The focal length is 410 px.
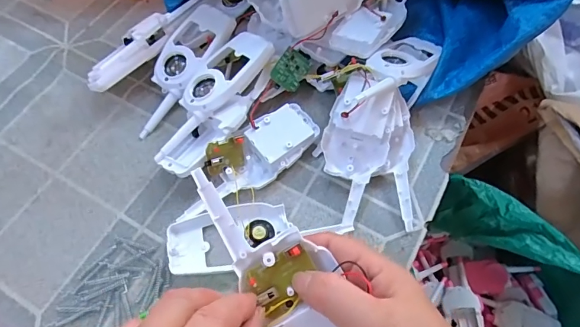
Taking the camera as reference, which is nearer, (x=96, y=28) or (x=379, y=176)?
(x=379, y=176)

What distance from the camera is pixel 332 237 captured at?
0.261 metres

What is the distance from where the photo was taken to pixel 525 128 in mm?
930

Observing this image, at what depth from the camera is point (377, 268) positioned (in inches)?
9.54

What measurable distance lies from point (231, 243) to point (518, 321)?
2.409ft

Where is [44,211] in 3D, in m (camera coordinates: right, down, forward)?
(-0.246, 0.048, 0.408)

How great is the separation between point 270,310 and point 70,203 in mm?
271

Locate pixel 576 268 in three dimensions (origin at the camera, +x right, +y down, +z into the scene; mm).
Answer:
(465, 170, 663)

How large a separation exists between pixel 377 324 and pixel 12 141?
433mm

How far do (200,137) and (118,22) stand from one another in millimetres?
216

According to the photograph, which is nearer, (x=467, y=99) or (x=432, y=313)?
(x=432, y=313)

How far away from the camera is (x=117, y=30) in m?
0.521

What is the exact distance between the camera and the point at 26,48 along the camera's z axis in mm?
507

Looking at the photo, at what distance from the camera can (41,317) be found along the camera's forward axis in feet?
1.176

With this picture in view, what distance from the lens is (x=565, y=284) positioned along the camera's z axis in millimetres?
756

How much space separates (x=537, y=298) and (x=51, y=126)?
2.880 feet

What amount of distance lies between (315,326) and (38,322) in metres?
0.266

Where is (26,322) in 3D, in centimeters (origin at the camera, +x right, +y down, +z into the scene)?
(-23.0, 13.9, 35.6)

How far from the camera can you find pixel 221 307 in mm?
202

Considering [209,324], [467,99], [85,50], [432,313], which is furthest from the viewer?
[85,50]

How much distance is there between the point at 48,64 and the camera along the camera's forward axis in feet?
1.614

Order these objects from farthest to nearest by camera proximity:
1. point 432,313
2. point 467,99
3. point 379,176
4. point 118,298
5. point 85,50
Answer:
point 85,50 → point 467,99 → point 379,176 → point 118,298 → point 432,313
